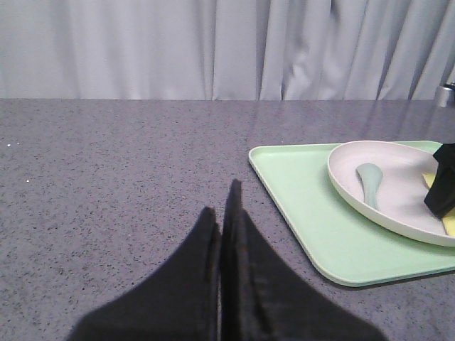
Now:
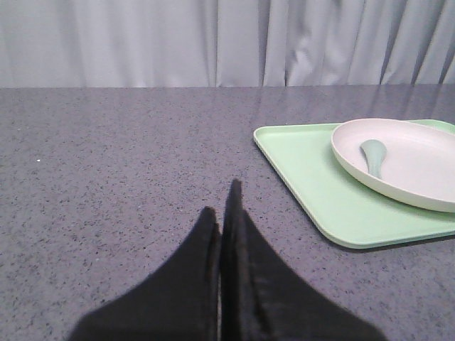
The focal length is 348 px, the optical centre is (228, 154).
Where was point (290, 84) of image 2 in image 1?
[286, 99]
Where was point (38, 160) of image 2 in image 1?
[27, 181]
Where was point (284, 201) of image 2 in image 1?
[277, 230]
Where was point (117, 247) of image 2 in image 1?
[105, 282]
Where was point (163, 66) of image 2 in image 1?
[158, 78]
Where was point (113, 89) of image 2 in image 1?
[107, 101]
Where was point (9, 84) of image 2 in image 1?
[0, 94]
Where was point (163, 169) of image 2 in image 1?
[156, 192]
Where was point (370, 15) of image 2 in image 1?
[368, 31]
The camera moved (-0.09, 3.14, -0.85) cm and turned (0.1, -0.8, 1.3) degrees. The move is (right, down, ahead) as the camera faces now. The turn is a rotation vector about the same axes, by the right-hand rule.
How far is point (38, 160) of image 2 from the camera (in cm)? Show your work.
Match in image 1: (27, 181)
Lens distortion: small
Corrected for the turn = (27, 181) rotated by (-0.1, 0.8, -1.3) degrees = (34, 186)
Disparity in y = 186 − 160 = 26 px
Pixels from centre = 186 − 154 = 32 px
Depth = (focal length × move down − pixels from centre × move ahead) / disparity = (348 × 3.14 − 32 × (-0.85)) / 26 = (1092.72 − (-27.2)) / 26 = 1119.92 / 26 = 43.1 cm
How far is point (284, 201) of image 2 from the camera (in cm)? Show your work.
Match in image 1: (277, 230)
Lens distortion: small
Corrected for the turn = (277, 230) rotated by (-0.1, 0.8, -1.3) degrees = (284, 230)
Disparity in y = 230 − 201 = 29 px
Pixels from centre = 230 − 154 = 76 px
Depth = (focal length × move down − pixels from centre × move ahead) / disparity = (348 × 3.14 − 76 × (-0.85)) / 29 = (1092.72 − (-64.6)) / 29 = 1157.32 / 29 = 39.9 cm
